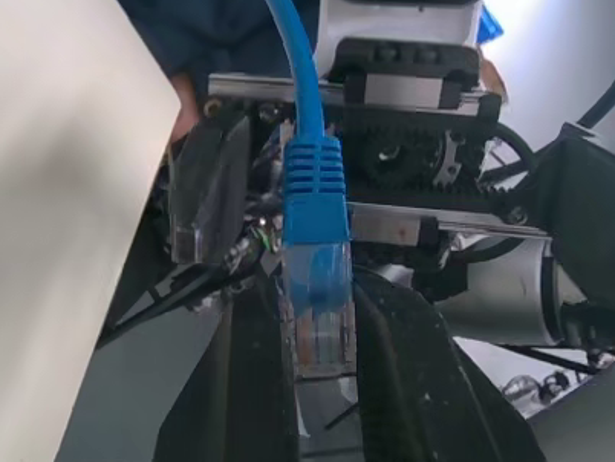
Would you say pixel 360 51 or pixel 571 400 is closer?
pixel 360 51

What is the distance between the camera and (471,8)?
0.157 meters

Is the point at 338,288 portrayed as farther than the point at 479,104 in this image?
No

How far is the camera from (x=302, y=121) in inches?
4.47

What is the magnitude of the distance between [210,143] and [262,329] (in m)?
0.057

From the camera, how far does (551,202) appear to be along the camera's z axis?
15.0cm

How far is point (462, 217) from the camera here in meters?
0.158

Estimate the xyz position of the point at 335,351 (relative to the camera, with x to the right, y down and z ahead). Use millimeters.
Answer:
(4, 18, 92)

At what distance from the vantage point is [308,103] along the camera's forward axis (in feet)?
0.377

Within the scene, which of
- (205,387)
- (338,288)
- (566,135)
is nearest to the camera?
(205,387)

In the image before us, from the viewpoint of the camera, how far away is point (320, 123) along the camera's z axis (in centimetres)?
11.3

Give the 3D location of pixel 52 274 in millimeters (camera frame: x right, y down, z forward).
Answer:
(-123, 21, 285)

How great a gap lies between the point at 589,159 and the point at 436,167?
1.59 inches

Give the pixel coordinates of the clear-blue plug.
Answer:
[317,317]

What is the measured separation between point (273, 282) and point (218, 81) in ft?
0.269

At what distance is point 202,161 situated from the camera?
121mm

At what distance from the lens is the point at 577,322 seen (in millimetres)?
299

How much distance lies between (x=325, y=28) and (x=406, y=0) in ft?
0.073
